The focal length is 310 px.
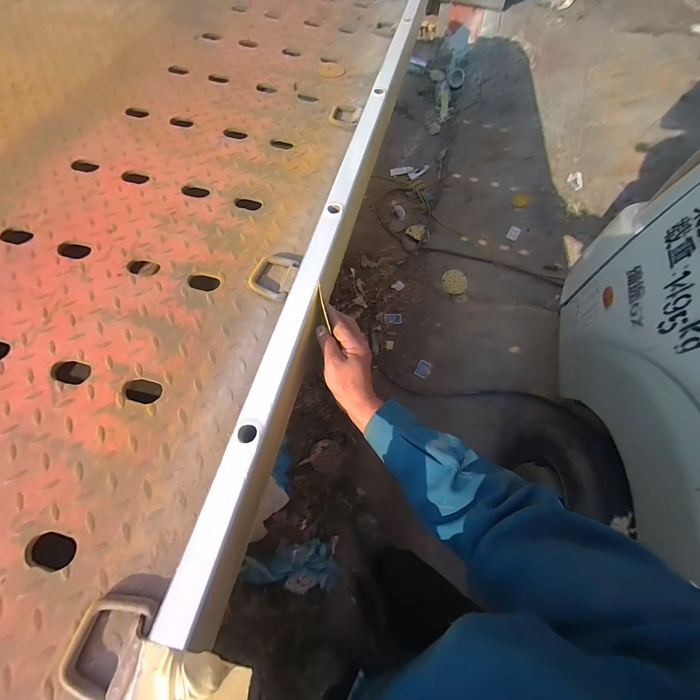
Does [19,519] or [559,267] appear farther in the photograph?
[559,267]

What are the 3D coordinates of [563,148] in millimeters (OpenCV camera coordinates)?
(1347, -1275, 1938)

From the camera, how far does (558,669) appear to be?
18.7 cm

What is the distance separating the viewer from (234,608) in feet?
3.545

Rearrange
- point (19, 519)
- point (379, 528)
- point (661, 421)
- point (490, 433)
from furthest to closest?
point (490, 433) → point (379, 528) → point (661, 421) → point (19, 519)

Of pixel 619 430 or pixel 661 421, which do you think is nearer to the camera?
pixel 661 421

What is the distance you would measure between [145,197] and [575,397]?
1173 millimetres

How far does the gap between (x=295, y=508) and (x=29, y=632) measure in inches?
41.41

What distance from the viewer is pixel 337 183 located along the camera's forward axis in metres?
0.577

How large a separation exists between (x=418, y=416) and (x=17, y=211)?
1.415 m

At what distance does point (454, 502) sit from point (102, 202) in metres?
0.787

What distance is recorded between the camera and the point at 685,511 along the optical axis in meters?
0.545

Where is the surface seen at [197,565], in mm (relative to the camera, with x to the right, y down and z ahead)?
(-156, 220, 313)

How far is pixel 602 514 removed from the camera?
781 mm

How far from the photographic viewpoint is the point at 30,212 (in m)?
0.563

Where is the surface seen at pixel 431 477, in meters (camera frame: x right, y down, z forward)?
(0.104, 0.162, 0.390)

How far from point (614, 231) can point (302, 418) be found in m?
1.377

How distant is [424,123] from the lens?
2.325 meters

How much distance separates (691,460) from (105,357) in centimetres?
98.5

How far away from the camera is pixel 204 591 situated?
0.304 meters

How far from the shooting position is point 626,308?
79.7cm

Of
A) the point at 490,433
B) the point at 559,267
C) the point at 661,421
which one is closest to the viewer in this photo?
the point at 661,421

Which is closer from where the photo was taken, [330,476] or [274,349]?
[274,349]
